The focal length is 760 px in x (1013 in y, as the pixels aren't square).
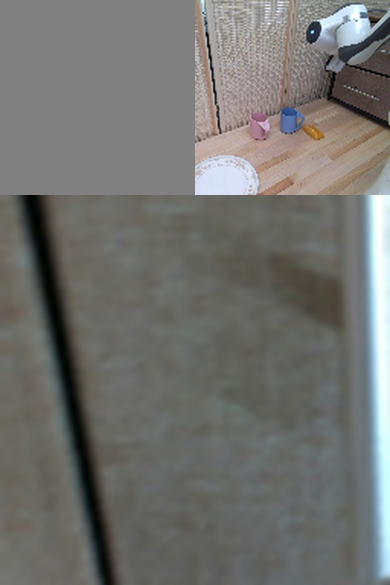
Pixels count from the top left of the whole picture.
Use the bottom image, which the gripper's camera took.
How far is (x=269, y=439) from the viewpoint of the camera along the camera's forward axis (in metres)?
0.222

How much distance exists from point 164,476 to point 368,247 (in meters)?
0.096

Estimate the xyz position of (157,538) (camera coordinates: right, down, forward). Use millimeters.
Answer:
(-12, 37, 253)

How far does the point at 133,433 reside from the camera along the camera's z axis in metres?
0.238

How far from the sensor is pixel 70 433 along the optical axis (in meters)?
0.247

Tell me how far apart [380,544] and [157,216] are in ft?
0.285

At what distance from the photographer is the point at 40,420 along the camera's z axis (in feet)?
0.815

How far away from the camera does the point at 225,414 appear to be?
0.734 feet

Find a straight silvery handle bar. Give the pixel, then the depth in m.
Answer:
(374, 309), 0.176 m

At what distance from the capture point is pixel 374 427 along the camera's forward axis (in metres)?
0.186

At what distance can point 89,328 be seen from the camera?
0.743 ft

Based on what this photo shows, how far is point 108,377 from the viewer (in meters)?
0.232

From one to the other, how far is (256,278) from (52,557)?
0.388ft

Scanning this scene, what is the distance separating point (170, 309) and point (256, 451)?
4.1cm

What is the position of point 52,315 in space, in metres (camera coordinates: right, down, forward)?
(-0.042, -0.017, 0.230)
